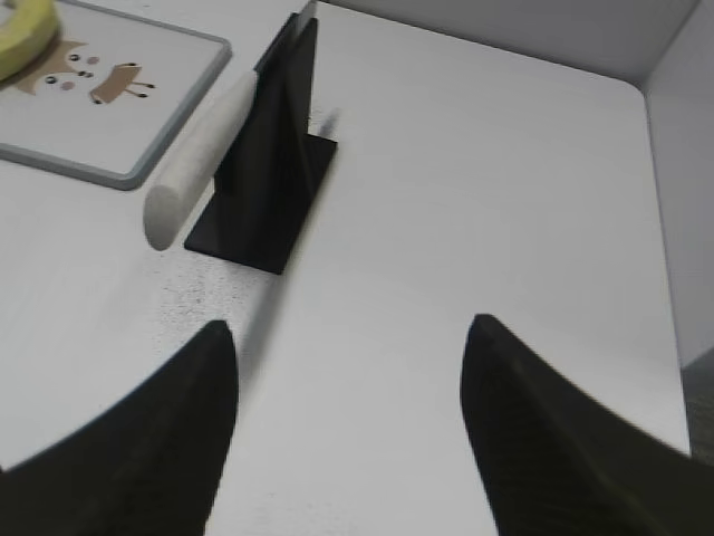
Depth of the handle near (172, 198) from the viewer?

About 25.5 centimetres.

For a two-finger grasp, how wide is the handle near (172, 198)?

About 2.2 centimetres.

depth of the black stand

About 40.9 centimetres.

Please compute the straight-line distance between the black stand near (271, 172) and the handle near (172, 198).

About 15.9 centimetres.

